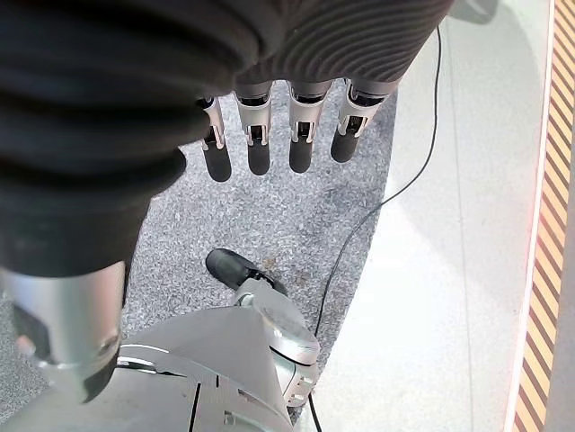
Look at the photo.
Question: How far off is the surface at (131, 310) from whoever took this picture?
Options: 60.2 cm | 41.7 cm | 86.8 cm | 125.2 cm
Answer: 60.2 cm

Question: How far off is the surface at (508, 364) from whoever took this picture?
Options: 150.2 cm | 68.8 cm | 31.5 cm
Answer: 68.8 cm

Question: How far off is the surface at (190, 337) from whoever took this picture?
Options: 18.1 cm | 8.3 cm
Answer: 18.1 cm

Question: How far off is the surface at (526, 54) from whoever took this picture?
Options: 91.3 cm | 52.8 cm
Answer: 91.3 cm

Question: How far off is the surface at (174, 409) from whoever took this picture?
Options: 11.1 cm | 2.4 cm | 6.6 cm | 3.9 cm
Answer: 11.1 cm

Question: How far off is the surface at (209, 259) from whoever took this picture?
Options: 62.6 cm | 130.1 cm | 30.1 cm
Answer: 62.6 cm

